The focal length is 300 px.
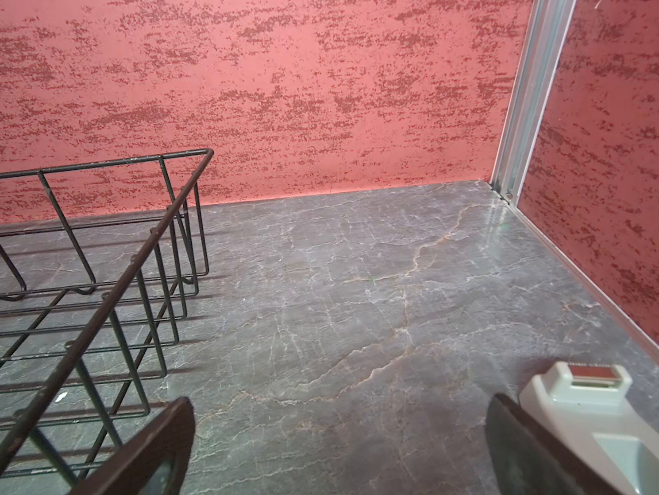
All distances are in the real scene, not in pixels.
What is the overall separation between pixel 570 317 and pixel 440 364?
124 millimetres

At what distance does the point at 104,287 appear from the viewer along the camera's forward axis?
0.332 metres

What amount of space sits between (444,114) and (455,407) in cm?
36.8

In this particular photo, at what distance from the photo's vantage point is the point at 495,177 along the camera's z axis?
0.474 metres

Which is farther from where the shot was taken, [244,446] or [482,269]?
[482,269]

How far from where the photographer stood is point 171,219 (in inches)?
7.57

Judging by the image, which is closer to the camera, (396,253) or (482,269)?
(482,269)

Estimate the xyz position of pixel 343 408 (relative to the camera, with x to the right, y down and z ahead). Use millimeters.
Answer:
(10, 105, 209)

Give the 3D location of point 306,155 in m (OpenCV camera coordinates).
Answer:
(-0.034, -0.130, 0.451)

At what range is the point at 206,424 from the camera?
0.209 meters

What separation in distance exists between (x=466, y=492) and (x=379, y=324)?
4.71 inches

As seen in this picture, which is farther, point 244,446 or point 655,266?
point 655,266

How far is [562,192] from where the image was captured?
375mm

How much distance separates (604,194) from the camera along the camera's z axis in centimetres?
31.5

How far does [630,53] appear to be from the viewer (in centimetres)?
27.5

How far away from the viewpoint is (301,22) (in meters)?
0.359

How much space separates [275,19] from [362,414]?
0.401 metres

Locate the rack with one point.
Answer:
(100,309)
